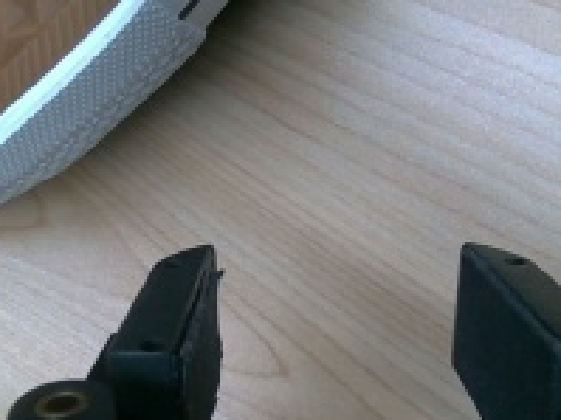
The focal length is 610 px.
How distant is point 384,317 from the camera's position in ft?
0.498

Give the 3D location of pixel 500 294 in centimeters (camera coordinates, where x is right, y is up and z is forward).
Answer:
(3.1, -1.2, 8.5)

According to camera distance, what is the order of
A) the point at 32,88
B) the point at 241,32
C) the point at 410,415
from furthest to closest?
the point at 241,32 → the point at 410,415 → the point at 32,88

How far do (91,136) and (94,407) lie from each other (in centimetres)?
7.7

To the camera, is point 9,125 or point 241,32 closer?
point 9,125

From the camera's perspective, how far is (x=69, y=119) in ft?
0.391

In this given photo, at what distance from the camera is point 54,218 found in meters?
0.164

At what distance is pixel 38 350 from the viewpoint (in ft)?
0.519

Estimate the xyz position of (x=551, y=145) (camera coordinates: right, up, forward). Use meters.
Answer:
(0.068, 0.016, 0.155)

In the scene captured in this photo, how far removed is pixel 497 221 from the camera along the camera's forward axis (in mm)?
153

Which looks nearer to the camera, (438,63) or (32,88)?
(32,88)

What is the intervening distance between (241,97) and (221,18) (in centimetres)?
2.3

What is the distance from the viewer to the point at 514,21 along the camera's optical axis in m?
0.161

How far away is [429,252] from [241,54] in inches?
2.84

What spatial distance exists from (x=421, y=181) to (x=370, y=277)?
0.091 feet

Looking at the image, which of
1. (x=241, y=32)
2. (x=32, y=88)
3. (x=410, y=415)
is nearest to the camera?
(x=32, y=88)

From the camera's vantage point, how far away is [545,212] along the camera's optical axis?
15.2cm

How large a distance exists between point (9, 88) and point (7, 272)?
6.6cm

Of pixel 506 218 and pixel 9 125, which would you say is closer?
pixel 9 125

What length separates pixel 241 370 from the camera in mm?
153

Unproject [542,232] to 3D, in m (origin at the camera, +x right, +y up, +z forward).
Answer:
(0.065, -0.006, 0.152)

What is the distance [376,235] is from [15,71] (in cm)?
9.0

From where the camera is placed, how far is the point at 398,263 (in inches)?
6.05
